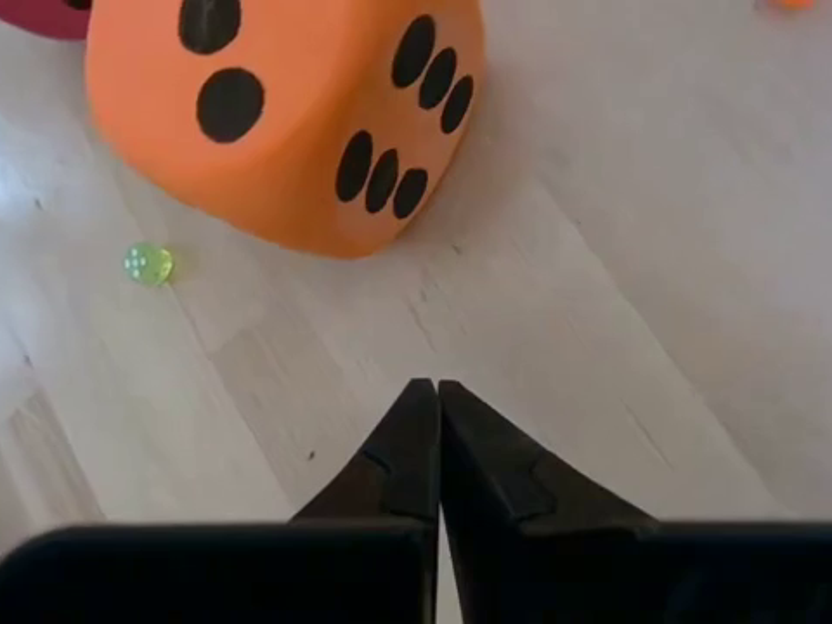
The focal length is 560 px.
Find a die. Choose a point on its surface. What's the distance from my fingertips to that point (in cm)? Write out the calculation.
Where the fingertips would meet: at (442, 405), depth ≈ 10.9 cm
Die: at (283, 106), depth ≈ 11.2 cm
Forward = object depth − fingertip depth = 11.2 − 10.9 = 0.3 cm
Right of the fingertips ≈ -3.1 cm
Down from the fingertips ≈ -5.9 cm
Distance = √(forward² + right² + down²) = √(0.3² + (-3.1)² + (-5.9)²) = 6.7 cm
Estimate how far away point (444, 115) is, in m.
0.155
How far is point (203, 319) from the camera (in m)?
0.226
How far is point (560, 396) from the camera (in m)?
0.172
